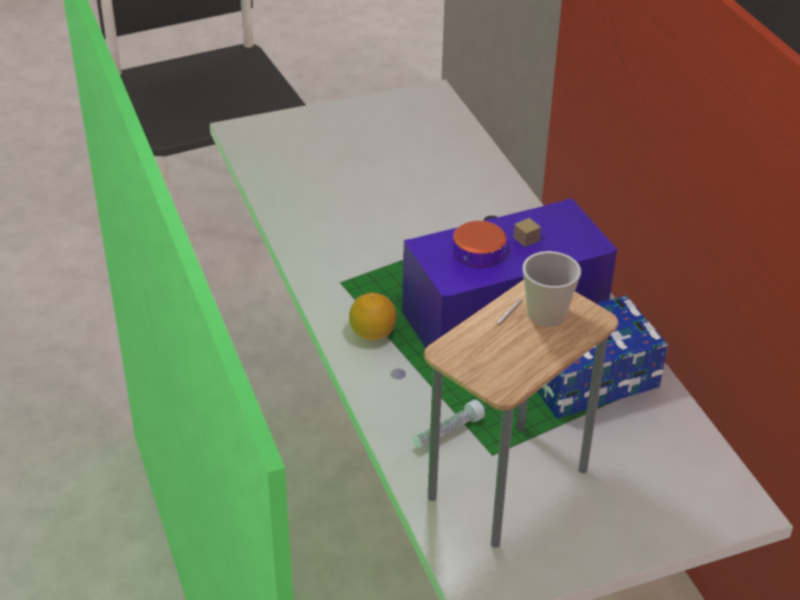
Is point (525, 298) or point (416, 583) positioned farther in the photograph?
point (416, 583)

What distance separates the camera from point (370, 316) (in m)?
2.178

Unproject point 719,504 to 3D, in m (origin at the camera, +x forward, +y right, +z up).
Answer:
(1.965, 0.470, -0.301)

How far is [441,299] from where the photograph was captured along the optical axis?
2.083 m

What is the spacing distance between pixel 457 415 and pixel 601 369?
0.935 feet

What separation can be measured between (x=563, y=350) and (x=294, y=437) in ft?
5.037

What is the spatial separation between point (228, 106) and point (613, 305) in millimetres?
1633

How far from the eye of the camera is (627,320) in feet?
6.993

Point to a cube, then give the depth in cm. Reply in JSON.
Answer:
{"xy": [527, 232], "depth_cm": 215.6}

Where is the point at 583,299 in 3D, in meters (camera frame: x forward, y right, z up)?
(1.860, 0.255, 0.001)

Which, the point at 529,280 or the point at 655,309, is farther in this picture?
the point at 655,309

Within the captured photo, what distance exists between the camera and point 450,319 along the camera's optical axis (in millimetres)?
2111

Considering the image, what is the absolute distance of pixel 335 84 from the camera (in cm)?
446.6

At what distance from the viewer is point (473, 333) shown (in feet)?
5.912

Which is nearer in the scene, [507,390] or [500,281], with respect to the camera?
[507,390]

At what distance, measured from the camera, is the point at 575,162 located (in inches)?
117.71

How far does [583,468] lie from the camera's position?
1.997 metres

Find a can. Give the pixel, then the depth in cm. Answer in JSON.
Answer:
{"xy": [479, 243], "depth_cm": 212.3}

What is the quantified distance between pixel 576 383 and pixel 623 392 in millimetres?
104
